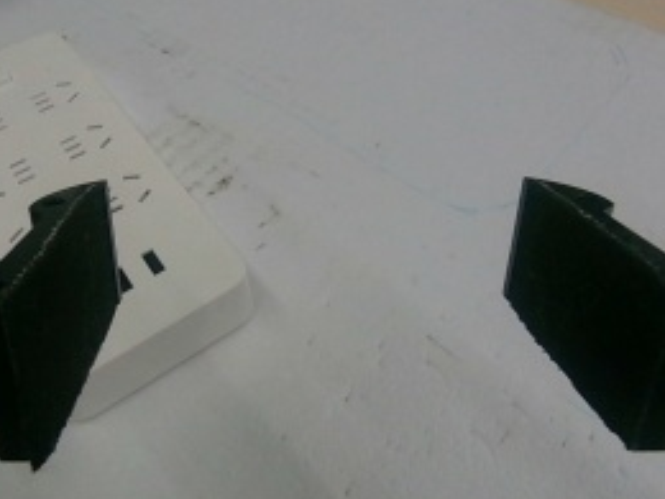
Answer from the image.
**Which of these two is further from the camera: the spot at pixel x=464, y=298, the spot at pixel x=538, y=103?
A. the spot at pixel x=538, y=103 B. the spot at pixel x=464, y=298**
A

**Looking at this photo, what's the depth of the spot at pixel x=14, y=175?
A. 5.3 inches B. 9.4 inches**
B

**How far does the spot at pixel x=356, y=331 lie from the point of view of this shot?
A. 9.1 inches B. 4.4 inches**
A

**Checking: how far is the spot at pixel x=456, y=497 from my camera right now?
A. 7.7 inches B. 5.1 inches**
A

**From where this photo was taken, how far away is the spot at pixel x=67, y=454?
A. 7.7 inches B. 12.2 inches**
A

